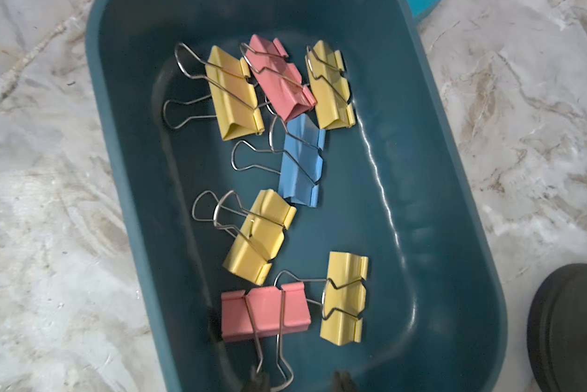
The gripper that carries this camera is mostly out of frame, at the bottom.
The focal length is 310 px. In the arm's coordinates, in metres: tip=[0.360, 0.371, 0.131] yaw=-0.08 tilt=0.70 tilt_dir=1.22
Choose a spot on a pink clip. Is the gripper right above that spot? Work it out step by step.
Pink clip: pixel (268, 313)
Spot straight below the gripper: (268, 336)
Gap right in the image: about -0.001 m
Gap up in the image: about 0.012 m
Image right, in the arm's axes = (cos(yaw), sin(yaw)) = (cos(-0.08), sin(-0.08)) = (0.997, -0.080)
Image up, in the arm's axes = (-sin(yaw), cos(yaw)) = (0.080, 0.997)
Move = gap right * image right + gap up * image up = -0.001 * (0.997, -0.080) + 0.012 * (0.080, 0.997) = (0.000, 0.012) m
Goal = tip + move = (0.360, 0.371) + (0.000, 0.012) = (0.360, 0.383) m
Length of the move = sqrt(0.000^2 + 0.012^2) = 0.012 m
Lined up (within 0.02 m)? 0.012 < 0.02, so yes
